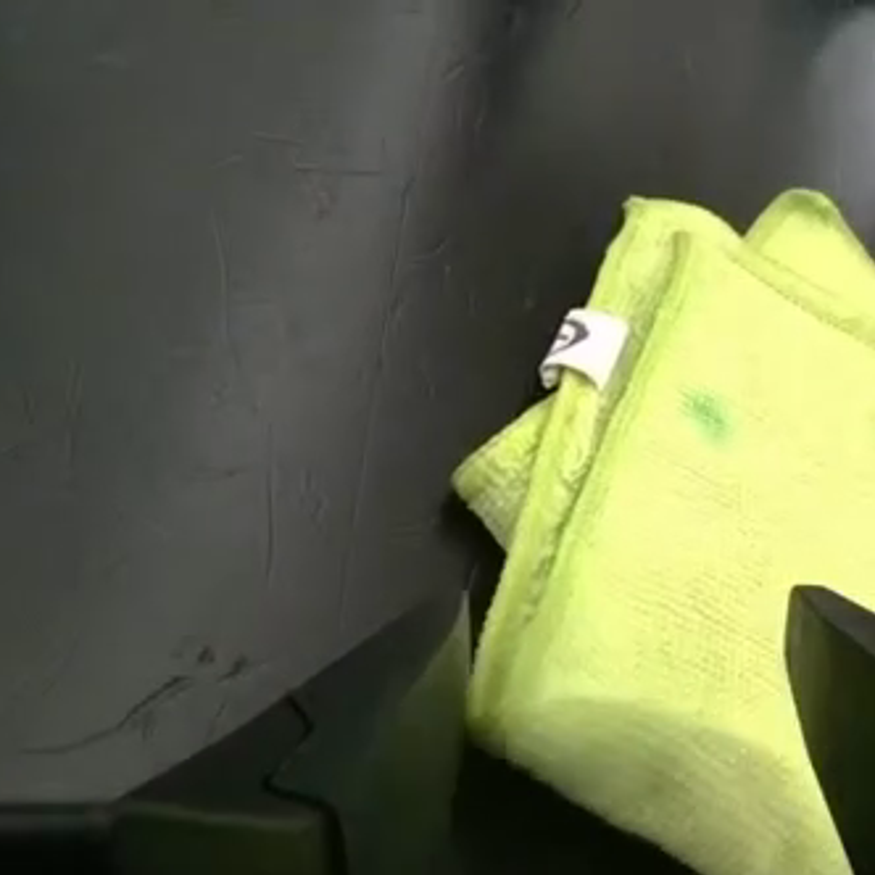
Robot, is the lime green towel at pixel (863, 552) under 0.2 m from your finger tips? yes
